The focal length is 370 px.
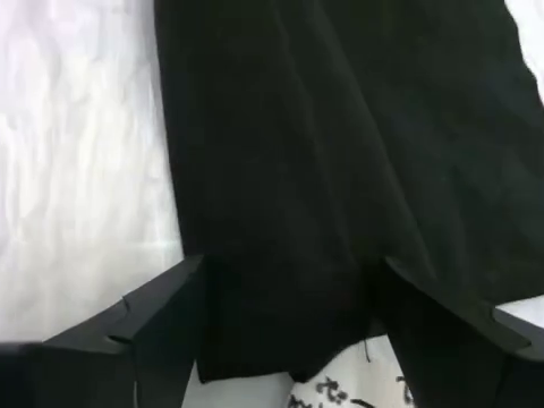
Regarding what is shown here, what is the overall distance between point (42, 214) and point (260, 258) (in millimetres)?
63

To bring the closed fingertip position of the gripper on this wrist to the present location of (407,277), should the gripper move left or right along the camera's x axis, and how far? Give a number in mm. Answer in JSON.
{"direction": "right", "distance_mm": 26}

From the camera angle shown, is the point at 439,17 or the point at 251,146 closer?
the point at 251,146

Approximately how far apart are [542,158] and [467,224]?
0.057m

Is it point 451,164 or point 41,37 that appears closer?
point 41,37

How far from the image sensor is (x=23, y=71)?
11.0cm

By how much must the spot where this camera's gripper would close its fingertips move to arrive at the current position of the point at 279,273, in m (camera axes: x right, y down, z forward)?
(-0.005, 0.002, 0.004)

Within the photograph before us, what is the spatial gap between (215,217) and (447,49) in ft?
0.449

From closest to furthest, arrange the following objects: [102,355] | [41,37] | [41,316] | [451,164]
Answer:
[102,355], [41,316], [41,37], [451,164]

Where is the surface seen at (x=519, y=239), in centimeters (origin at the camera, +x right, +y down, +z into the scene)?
(9.8, 1.4, 14.7)

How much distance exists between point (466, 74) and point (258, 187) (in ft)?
0.386

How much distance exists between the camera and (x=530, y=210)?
153 millimetres

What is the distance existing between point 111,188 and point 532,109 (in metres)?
0.185

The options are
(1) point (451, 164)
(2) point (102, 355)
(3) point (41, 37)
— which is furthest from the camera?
(1) point (451, 164)

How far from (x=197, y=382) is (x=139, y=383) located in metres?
0.047

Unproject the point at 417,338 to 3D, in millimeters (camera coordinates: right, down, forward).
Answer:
(33, 31, 84)

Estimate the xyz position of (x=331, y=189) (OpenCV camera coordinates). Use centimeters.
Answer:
(2.0, -0.5, 12.7)

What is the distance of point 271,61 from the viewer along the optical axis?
13.7 centimetres

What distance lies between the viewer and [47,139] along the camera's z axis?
0.349 feet

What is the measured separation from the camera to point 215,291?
4.25 inches

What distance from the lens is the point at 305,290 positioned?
11.3cm

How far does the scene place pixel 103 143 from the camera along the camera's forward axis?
0.111 meters

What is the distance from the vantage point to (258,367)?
0.104 meters

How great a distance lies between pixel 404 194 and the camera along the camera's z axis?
0.137m

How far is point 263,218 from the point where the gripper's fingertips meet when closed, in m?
0.019

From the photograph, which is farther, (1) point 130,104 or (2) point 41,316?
(1) point 130,104

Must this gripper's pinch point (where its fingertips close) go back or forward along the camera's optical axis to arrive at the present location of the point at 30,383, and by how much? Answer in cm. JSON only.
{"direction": "back", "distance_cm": 7.5}
